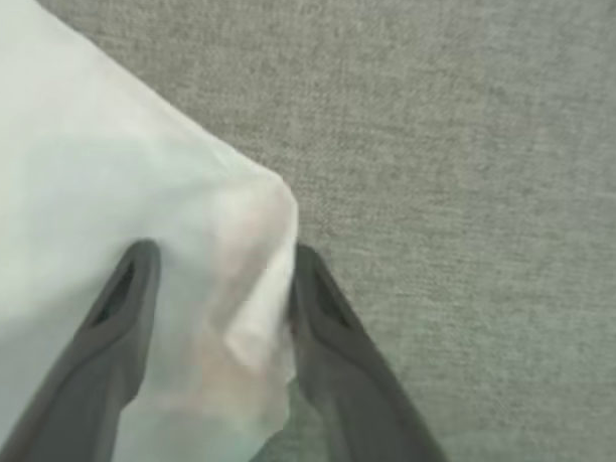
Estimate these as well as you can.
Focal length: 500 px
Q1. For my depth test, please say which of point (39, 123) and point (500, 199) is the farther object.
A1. point (500, 199)

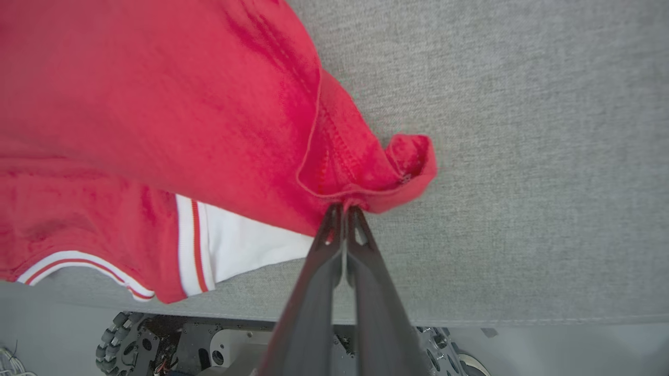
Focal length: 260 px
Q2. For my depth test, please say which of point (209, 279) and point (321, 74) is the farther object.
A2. point (209, 279)

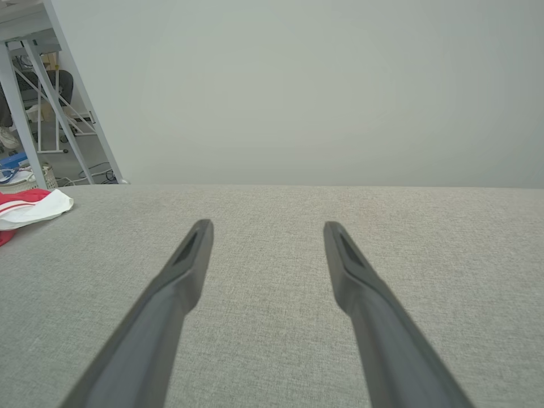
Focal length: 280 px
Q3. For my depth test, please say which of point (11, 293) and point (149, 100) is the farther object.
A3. point (149, 100)

